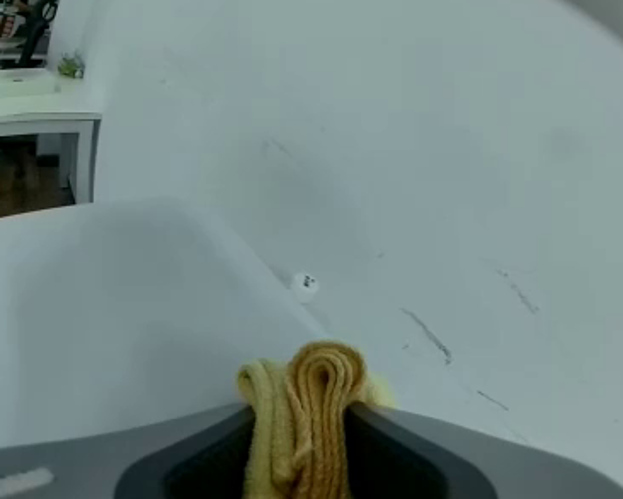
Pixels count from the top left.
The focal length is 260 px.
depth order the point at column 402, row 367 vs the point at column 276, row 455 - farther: the point at column 402, row 367
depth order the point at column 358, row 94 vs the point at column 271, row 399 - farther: the point at column 358, row 94
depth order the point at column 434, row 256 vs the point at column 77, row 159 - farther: the point at column 77, row 159
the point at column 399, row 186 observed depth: 25.4 centimetres
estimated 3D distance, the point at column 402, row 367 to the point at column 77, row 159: 128.1 centimetres
